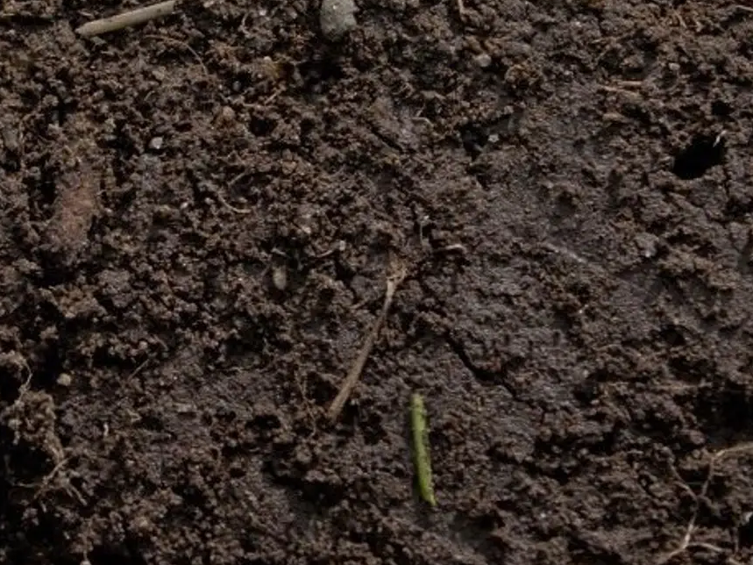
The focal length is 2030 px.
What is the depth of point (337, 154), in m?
0.232
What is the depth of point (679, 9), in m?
0.237
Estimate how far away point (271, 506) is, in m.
0.224
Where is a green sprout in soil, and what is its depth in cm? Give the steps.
Location: (422, 450)
Opposite edges: (415, 393), (431, 507)
Span in the image = sqrt((431 - 415)**2 + (507 - 393)**2) = 115 px
True span ~ 1.3 cm
Distance = focal length * true span / span in the image = 2030 * 1.3 / 115 = 22.9 cm
